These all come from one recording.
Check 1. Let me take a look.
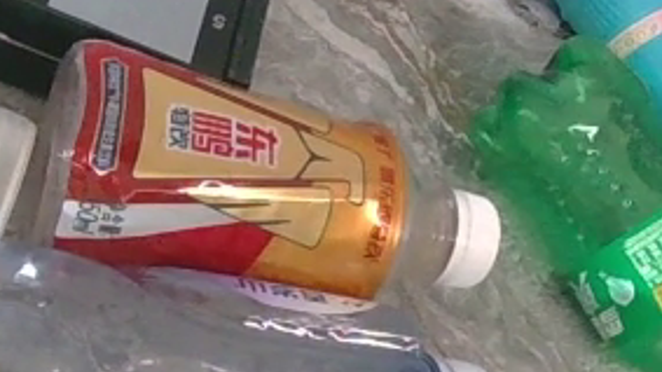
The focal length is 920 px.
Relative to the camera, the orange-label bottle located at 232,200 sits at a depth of 22.7 cm.
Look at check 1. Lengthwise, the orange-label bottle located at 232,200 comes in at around 9.2 cm.
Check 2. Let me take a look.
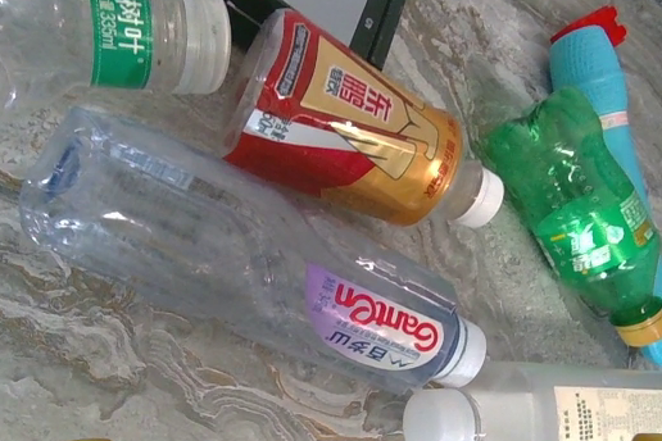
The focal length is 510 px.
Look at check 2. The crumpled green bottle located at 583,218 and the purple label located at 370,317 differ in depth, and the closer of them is the purple label.
